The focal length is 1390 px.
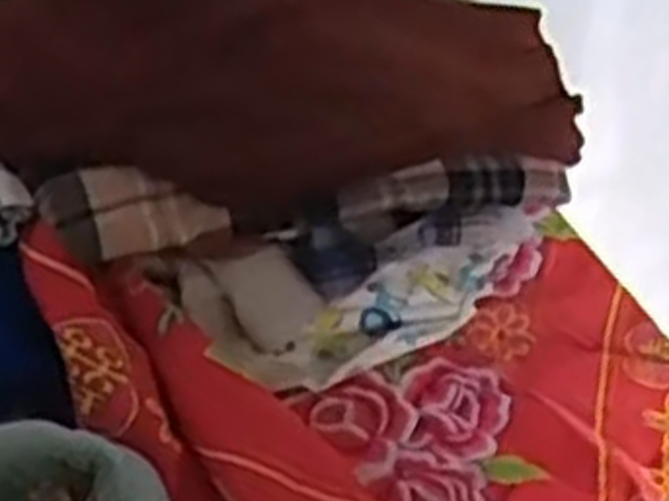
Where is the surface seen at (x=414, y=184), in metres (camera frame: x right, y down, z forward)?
(0.046, -0.038, 0.801)

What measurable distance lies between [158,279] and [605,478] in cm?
27.6

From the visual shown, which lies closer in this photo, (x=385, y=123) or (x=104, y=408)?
(x=104, y=408)

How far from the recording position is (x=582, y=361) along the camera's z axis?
0.866 m

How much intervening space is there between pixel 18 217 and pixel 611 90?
0.797 m

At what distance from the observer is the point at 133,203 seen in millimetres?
744

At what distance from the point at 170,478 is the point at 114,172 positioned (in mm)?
163

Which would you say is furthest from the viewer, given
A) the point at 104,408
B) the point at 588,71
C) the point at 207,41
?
the point at 588,71

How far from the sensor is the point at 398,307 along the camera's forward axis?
86.1 cm

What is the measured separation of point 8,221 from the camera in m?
0.762

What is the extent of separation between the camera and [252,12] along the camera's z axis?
843 millimetres

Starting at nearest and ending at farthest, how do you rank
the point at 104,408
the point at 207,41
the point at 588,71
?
the point at 104,408
the point at 207,41
the point at 588,71

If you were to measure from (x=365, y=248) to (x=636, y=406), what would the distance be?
0.648 ft

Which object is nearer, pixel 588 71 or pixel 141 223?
pixel 141 223

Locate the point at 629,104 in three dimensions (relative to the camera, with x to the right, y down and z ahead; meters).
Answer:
(0.302, -0.150, 1.411)

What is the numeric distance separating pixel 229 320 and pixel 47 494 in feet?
0.459

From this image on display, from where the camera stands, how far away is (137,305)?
2.513ft

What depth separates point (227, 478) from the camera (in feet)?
2.386

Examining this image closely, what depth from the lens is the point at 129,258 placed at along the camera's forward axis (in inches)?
30.27

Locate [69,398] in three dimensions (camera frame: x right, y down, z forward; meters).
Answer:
(-0.135, 0.076, 0.727)

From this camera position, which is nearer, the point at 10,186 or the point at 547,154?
the point at 10,186

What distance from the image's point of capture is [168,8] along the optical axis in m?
0.814

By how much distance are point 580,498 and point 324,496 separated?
147 millimetres
